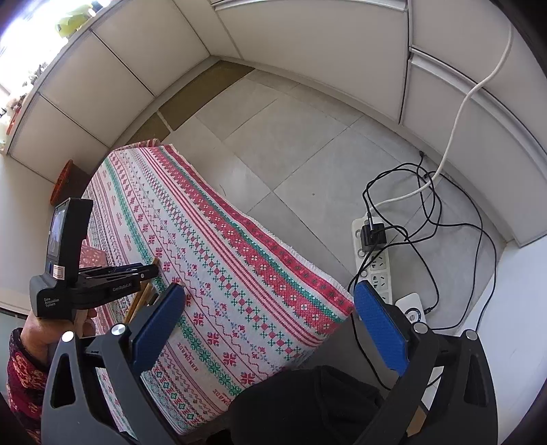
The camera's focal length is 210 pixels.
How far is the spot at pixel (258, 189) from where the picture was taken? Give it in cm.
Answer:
It's roughly 56.3 cm from the lens.
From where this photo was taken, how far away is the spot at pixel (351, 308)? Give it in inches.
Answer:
7.2 in, roughly.
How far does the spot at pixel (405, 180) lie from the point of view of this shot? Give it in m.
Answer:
About 0.431 m.
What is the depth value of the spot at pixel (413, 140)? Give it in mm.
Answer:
Maybe 429 mm.
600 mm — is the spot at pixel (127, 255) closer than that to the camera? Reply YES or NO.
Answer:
YES.
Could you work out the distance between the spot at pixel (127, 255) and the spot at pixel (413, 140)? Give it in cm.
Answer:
It comes to 69.0 cm.
